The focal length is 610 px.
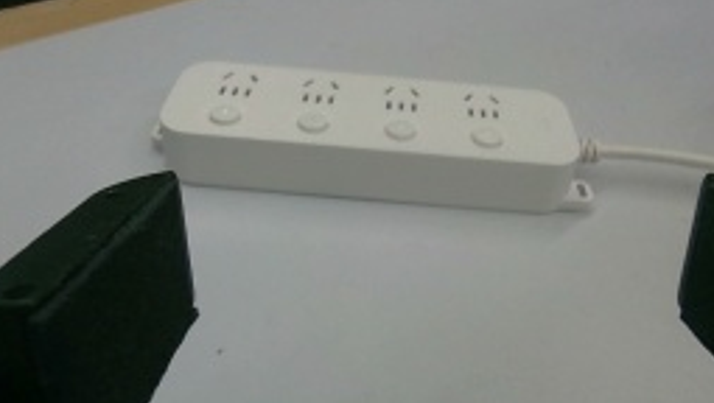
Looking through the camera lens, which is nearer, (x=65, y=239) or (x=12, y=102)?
(x=65, y=239)

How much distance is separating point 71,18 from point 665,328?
452 mm

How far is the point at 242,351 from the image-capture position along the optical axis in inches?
9.19

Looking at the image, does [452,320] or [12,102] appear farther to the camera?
[12,102]

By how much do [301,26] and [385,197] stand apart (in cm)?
19.8

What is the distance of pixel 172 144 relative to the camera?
11.46 inches

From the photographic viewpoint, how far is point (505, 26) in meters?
0.465

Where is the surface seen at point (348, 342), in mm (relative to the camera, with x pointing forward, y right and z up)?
(238, -3, -56)

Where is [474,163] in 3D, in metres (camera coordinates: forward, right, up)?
(0.285, 0.056, 0.018)

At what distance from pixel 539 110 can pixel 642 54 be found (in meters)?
0.182

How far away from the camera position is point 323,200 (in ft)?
0.994

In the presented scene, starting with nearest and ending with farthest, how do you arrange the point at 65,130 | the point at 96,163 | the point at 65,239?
the point at 65,239, the point at 96,163, the point at 65,130

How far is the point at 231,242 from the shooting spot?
27.8 cm

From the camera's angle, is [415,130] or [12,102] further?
[12,102]

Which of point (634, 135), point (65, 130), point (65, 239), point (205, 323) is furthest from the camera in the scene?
point (634, 135)

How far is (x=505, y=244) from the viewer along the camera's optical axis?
0.283 m

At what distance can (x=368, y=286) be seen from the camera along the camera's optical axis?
0.260 meters

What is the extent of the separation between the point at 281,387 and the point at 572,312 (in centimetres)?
12.6

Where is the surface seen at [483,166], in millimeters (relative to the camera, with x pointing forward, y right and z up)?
(285, 60, 16)

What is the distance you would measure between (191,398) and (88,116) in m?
0.197

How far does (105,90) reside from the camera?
36.7cm

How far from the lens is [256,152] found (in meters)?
0.290

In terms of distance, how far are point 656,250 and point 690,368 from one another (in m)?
0.068
